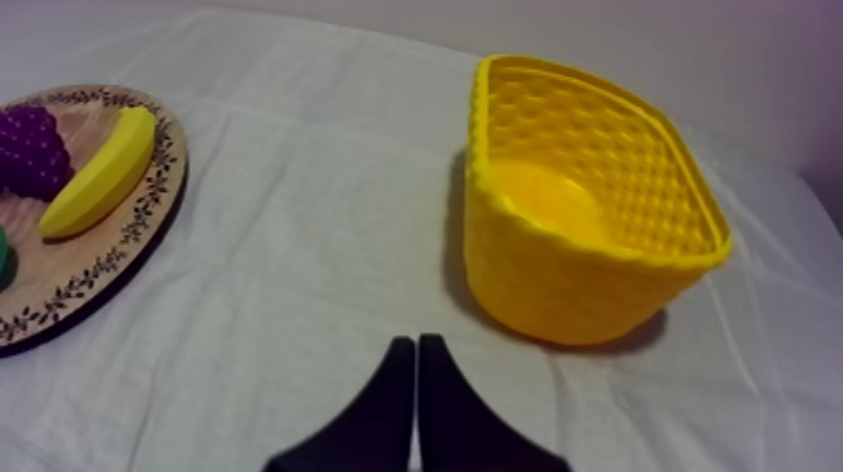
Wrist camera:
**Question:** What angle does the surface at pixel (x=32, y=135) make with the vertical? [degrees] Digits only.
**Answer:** 75

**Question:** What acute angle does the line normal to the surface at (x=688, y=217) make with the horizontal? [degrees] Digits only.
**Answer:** 8

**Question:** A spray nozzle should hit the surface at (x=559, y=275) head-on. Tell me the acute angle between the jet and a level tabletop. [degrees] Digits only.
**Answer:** 6

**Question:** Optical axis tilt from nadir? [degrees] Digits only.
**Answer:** 44

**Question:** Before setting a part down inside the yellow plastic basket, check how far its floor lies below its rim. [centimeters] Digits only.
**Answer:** 10.0

